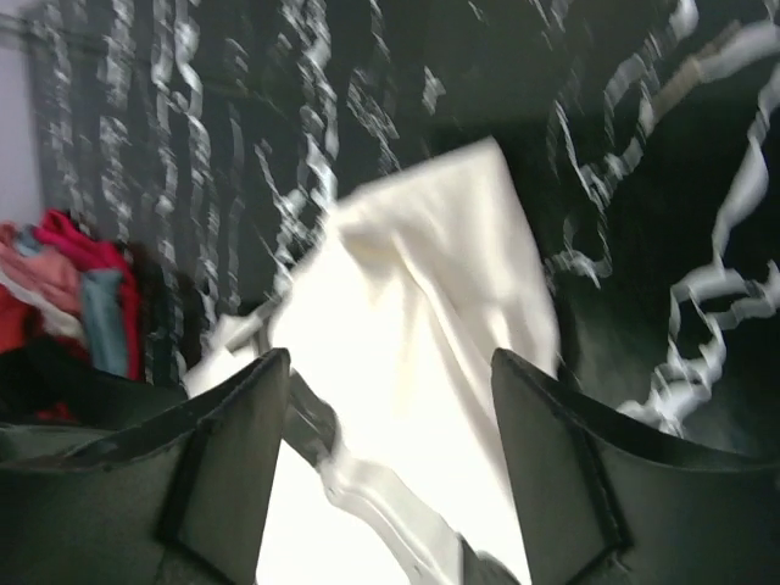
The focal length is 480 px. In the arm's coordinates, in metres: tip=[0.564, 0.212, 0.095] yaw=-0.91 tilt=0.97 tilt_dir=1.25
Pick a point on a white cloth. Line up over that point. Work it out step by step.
White cloth: at (416, 318)
Spot straight below the gripper: (485, 330)
Error right in the picture ≈ -0.026 m
Error up in the picture ≈ 0.005 m
Picture right, in the arm's axes = (cos(yaw), sin(yaw)) = (cos(-0.91), sin(-0.91)) = (0.614, -0.790)
Picture up, in the arm's axes = (-sin(yaw), cos(yaw)) = (0.790, 0.614)
Move = error right × picture right + error up × picture up = -0.026 × (0.614, -0.790) + 0.005 × (0.790, 0.614) = (-0.012, 0.024) m
New position = tip + move = (0.564, 0.212) + (-0.012, 0.024) = (0.552, 0.236) m
Length of the move = √((-0.012)² + 0.024²) = 0.027 m
Lined up already (within 0.02 m)? 0.027 ≥ 0.02, so no
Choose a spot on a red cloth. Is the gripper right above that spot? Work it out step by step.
Red cloth: at (61, 261)
Spot straight below the gripper: (485, 330)
Error right in the picture ≈ -0.435 m
Error up in the picture ≈ 0.022 m
Picture right, in the arm's axes = (cos(yaw), sin(yaw)) = (cos(-0.91), sin(-0.91)) = (0.614, -0.790)
Picture up, in the arm's axes = (-sin(yaw), cos(yaw)) = (0.790, 0.614)
Move = error right × picture right + error up × picture up = -0.435 × (0.614, -0.790) + 0.022 × (0.790, 0.614) = (-0.250, 0.357) m
New position = tip + move = (0.564, 0.212) + (-0.250, 0.357) = (0.314, 0.569) m
Length of the move = √((-0.250)² + 0.357²) = 0.436 m
Lined up (within 0.02 m)? 0.436 ≥ 0.02, so no
